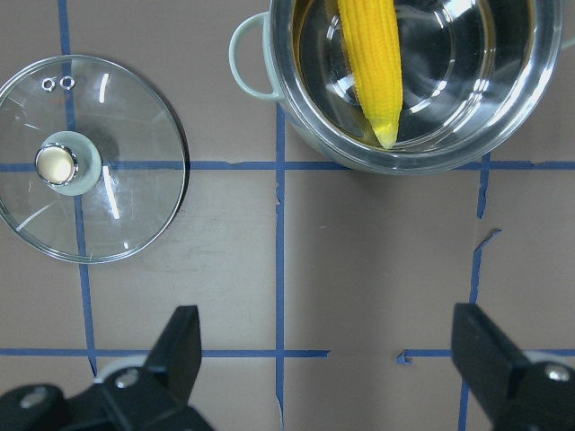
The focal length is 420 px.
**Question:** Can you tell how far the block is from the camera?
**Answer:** No block in view, so I can't say.

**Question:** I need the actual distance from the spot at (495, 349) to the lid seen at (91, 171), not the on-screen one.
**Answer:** 17.6 inches

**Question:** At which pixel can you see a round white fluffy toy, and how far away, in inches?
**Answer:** I don't see any round white fluffy toy in this image.

